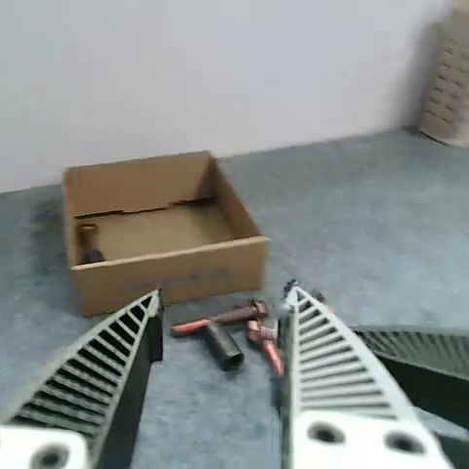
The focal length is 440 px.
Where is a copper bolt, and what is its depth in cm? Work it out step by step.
Location: (255, 310)
Opposite edges: (171, 329), (266, 306)
Span in pixels = sqrt((266 - 171)^2 + (329 - 306)^2) = 98 px
Physical span ≈ 7.5 cm
Depth = focal length * physical span / span in pixels = 440 * 7.5 / 98 = 33.7 cm
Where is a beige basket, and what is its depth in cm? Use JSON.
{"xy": [461, 107], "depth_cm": 56.9}
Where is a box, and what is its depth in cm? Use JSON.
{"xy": [177, 230], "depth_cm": 43.6}
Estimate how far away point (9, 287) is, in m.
0.37
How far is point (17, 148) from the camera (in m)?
0.47
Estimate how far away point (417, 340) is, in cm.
14.8
